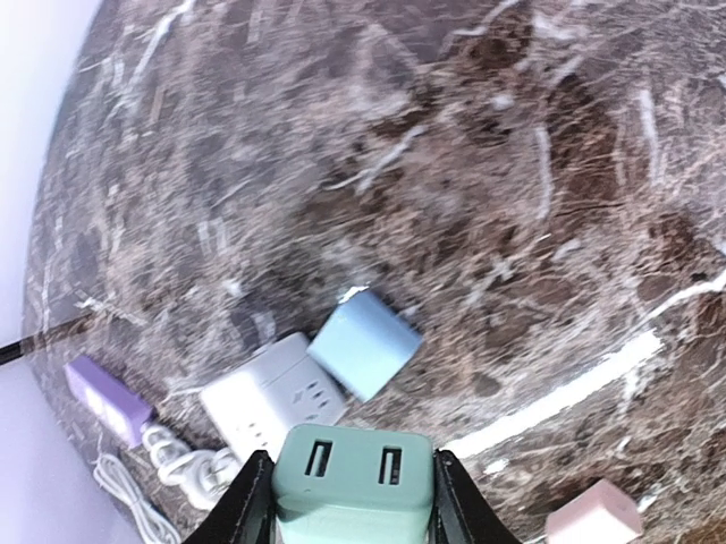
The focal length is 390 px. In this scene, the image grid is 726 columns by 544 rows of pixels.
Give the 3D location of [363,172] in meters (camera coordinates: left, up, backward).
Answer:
(-0.006, 0.051, -0.193)

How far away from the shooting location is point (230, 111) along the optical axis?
0.723 feet

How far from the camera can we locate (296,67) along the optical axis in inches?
7.63

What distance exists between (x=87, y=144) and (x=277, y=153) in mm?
245

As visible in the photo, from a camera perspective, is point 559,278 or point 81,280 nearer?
point 559,278

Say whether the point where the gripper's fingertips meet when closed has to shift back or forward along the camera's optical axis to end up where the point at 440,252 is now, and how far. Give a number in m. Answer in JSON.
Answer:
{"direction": "forward", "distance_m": 0.091}

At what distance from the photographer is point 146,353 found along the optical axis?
1.093 feet

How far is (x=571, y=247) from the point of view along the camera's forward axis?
15.6 cm

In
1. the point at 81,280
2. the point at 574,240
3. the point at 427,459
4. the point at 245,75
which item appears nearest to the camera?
the point at 427,459

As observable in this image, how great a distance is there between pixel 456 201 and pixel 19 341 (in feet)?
3.149

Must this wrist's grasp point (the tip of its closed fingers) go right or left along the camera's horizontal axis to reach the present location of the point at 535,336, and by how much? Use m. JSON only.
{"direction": "right", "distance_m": 0.088}

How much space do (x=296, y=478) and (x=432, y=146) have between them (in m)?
0.151

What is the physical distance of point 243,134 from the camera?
220 mm

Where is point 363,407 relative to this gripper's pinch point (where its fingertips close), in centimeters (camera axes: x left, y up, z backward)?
(-0.7, -3.0, -13.5)

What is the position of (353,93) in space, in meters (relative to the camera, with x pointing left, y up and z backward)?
(-0.001, 0.091, -0.184)

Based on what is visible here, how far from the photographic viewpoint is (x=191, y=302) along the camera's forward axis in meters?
0.279

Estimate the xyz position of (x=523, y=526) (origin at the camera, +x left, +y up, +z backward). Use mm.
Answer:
(-111, -164, -198)

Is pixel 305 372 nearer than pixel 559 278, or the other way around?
pixel 559 278

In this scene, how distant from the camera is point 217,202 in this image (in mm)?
242

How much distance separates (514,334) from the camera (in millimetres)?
177

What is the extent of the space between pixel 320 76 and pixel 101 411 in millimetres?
428

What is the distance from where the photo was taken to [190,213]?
0.257 metres

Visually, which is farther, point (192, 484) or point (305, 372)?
point (192, 484)

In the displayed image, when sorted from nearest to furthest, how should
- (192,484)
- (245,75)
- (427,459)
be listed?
1. (427,459)
2. (245,75)
3. (192,484)

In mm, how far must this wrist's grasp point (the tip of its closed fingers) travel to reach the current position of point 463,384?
118

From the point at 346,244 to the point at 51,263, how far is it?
44.8cm

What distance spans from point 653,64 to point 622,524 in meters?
0.225
